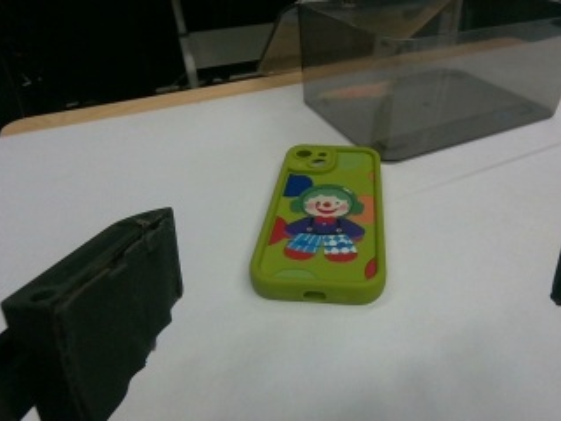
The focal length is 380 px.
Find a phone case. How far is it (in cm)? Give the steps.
Position in the image: (319, 251)
Edges: (263, 224), (383, 224)
Size in pixels = 383 - 263 = 120 px
True size ≈ 7.4 cm
Distance from the camera = focal length · true size / size in pixels = 380 · 7.4 / 120 = 23.4 cm
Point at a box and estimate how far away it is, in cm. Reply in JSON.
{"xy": [433, 74], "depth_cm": 28.2}
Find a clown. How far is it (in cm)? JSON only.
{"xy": [326, 202], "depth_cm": 25.8}
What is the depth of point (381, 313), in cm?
20.1
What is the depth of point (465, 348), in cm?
18.5
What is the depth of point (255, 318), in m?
0.20
